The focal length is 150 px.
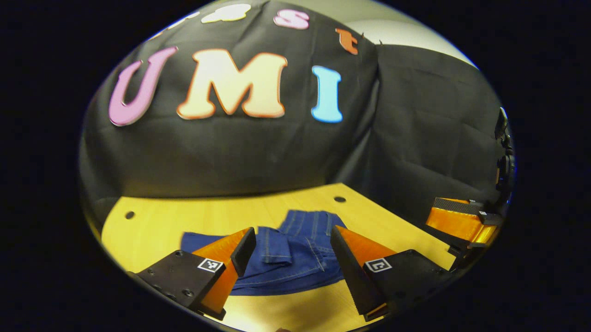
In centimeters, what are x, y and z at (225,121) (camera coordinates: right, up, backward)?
(-21.3, 16.1, -39.2)

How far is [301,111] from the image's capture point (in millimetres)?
506

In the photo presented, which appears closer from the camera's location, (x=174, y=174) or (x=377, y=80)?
(x=174, y=174)

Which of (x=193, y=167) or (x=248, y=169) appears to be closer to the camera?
(x=193, y=167)

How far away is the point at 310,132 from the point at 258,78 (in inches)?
12.09

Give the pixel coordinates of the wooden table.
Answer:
[153, 221]

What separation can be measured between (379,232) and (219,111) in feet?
2.170

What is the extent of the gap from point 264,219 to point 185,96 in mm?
494

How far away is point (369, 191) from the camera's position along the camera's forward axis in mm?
845

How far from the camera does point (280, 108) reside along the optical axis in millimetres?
463

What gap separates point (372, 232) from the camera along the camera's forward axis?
1.274 feet

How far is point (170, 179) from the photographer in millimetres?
370

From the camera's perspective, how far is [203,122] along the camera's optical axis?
35.8 cm

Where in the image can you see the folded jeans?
(295, 253)

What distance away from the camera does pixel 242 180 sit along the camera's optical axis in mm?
512

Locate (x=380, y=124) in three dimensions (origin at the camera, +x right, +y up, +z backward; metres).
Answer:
(0.487, 0.291, -0.719)

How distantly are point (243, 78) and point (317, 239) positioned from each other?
55.6cm

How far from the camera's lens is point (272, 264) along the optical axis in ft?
0.743

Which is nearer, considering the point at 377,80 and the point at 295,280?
the point at 295,280
